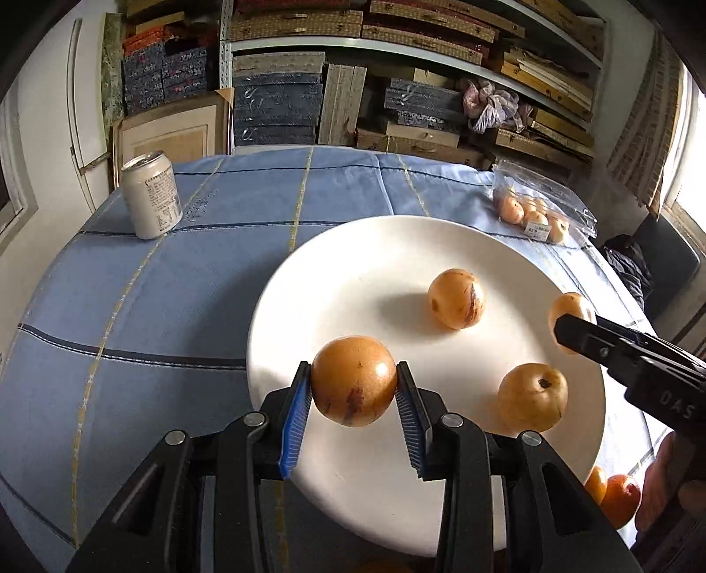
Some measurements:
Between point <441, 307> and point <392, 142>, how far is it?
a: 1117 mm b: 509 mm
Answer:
a: 1117 mm
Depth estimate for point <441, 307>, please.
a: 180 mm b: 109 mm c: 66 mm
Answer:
a: 180 mm
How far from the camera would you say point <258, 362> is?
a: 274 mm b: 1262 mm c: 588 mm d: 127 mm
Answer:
d: 127 mm
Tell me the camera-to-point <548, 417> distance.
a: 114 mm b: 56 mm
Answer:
a: 114 mm
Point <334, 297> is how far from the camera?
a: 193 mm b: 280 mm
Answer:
a: 193 mm
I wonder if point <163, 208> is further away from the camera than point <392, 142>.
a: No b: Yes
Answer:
a: No
